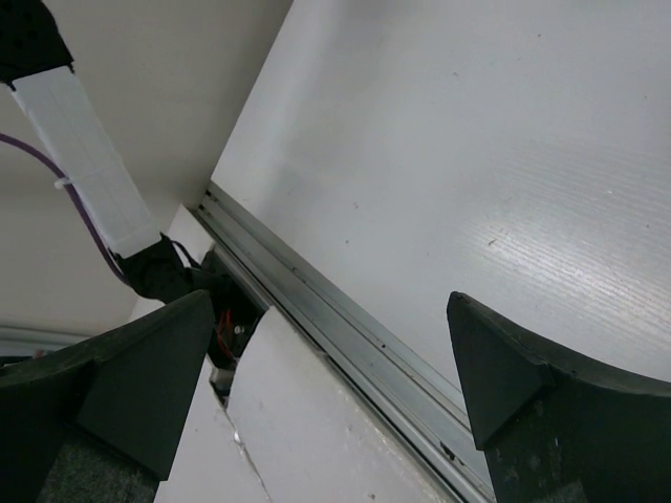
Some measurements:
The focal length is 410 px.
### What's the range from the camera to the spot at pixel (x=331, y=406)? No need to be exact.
The depth of the spot at pixel (x=331, y=406) is 15 in.

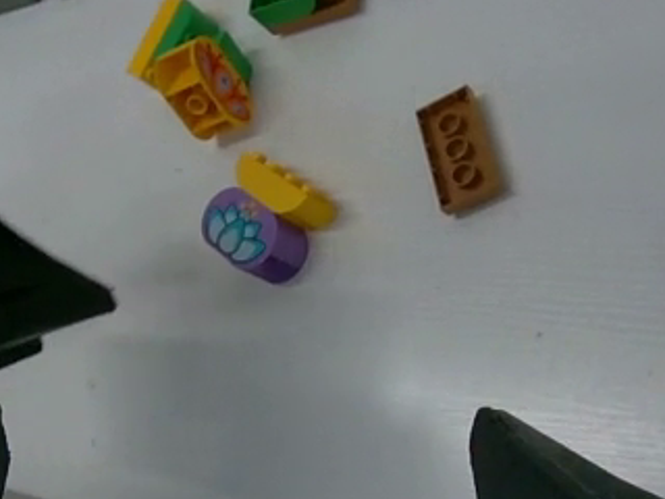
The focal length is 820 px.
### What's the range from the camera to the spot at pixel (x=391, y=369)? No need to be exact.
The depth of the spot at pixel (x=391, y=369) is 17 in.

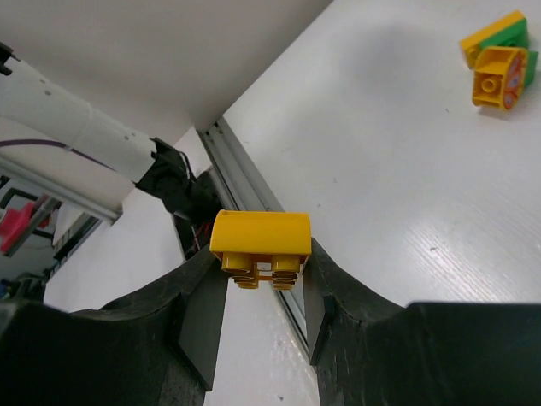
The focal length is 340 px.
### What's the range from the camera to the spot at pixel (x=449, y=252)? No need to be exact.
The depth of the spot at pixel (x=449, y=252) is 13 in.

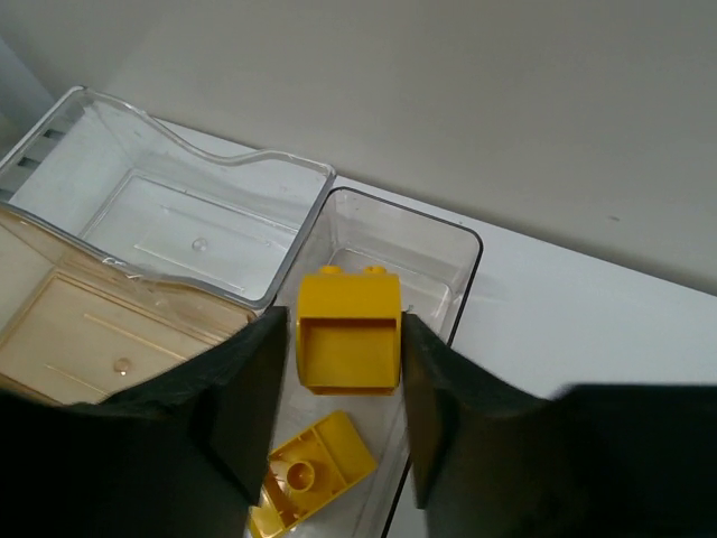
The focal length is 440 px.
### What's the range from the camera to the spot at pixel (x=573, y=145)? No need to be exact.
The depth of the spot at pixel (x=573, y=145) is 8 in.

